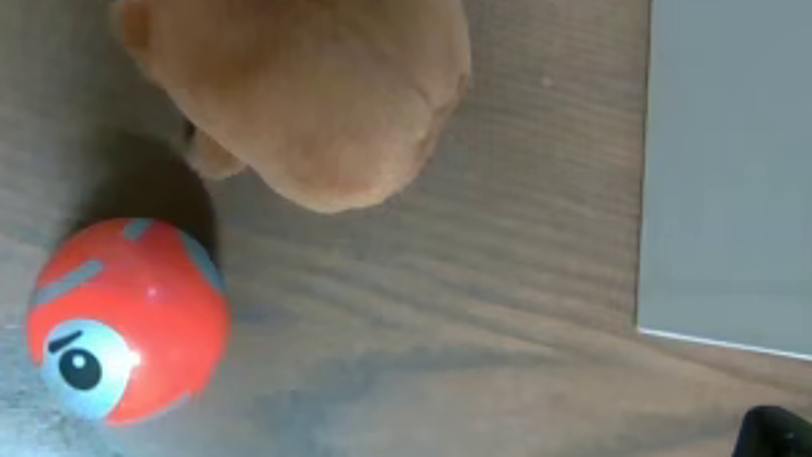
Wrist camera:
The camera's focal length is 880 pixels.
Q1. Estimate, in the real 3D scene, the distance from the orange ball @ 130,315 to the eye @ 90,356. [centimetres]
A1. 1.5 centimetres

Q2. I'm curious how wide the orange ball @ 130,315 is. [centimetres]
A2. 5.5 centimetres

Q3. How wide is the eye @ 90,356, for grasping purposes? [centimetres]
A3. 2.5 centimetres

